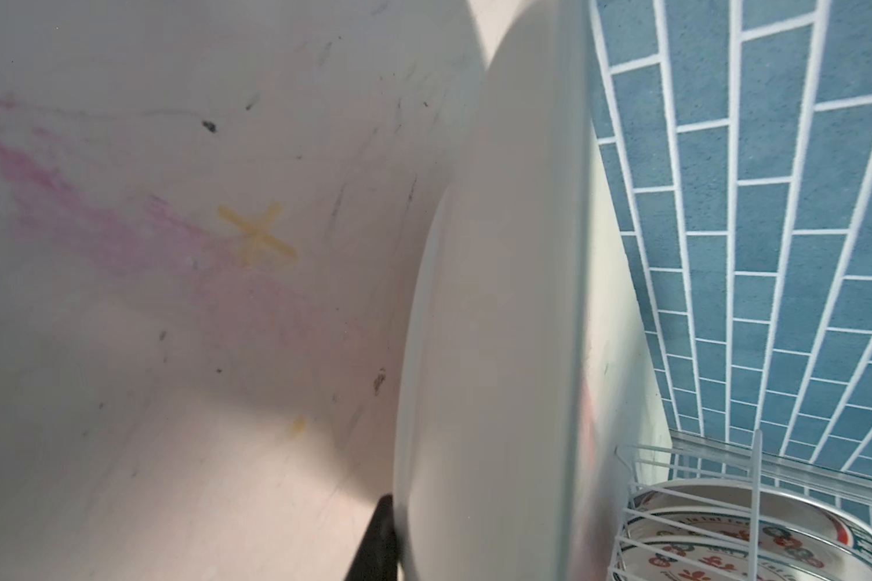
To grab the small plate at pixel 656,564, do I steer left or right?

Should be right.

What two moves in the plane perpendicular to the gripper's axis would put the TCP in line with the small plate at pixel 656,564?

It's 19.1 centimeters to the right and 24.7 centimeters down in the gripper's frame.

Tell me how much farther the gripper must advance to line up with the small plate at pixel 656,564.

12.5 centimeters along the approach axis.

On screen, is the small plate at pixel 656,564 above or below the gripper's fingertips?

The small plate at pixel 656,564 appears below the gripper's fingertips in the 2D image.

